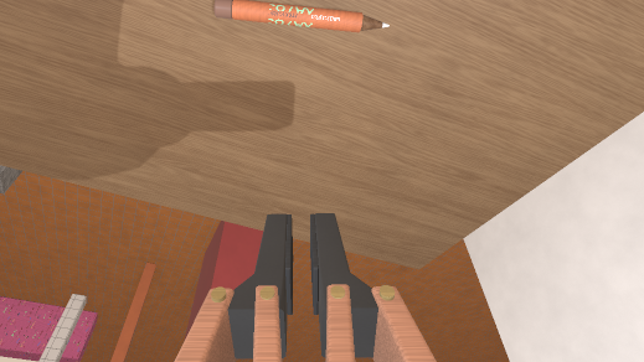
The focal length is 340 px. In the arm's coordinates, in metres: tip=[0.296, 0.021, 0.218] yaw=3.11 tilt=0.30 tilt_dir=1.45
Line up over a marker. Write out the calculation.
Marker: at (294, 15)
Where the gripper would land: (303, 27)
Offset right in the picture ≈ -0.007 m
Offset up in the picture ≈ 0.018 m
Picture right, in the arm's axes = (cos(yaw), sin(yaw)) = (cos(3.11), sin(3.11)) = (-1.000, 0.032)
Picture up, in the arm's axes = (-sin(yaw), cos(yaw)) = (-0.032, -1.000)
Move = offset right × picture right + offset up × picture up = -0.007 × (-1.000, 0.032) + 0.018 × (-0.032, -1.000) = (0.006, -0.018) m
New position = tip + move = (0.296, 0.021) + (0.006, -0.018) = (0.302, 0.003) m
Length of the move = √(0.006² + (-0.018)²) = 0.019 m
Lined up to begin with (within 0.02 m)? 0.019 < 0.02, so yes
